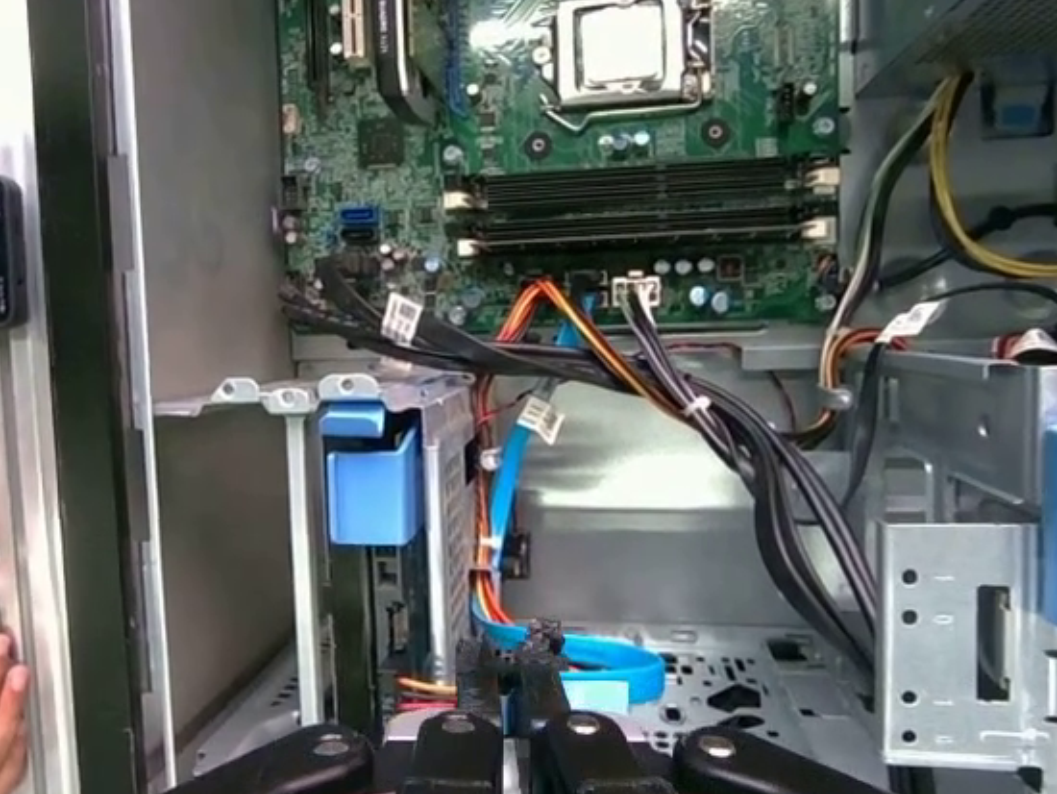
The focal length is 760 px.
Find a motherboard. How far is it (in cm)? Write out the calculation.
Pixel: (579, 95)
Endpoints: (281, 118), (840, 118)
Size in the image = 840 - 281 = 559 px
Real size ≈ 24.3 cm
Depth = focal length · real size / size in the image = 760 · 24.3 / 559 = 33.0 cm
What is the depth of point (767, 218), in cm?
31.0
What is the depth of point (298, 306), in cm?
32.0
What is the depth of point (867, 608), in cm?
22.3
